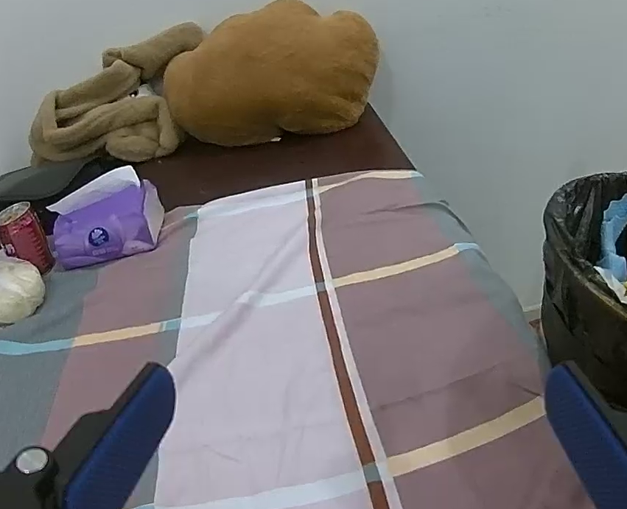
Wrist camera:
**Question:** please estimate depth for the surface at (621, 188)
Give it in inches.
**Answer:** 13.6

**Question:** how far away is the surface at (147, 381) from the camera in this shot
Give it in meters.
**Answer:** 0.102

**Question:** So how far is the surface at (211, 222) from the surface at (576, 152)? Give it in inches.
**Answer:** 40.0

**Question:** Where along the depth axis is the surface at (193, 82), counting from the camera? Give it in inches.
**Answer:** 30.0

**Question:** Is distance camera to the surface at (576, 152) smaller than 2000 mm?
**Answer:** Yep.

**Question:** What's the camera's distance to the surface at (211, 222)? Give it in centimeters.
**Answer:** 56.3

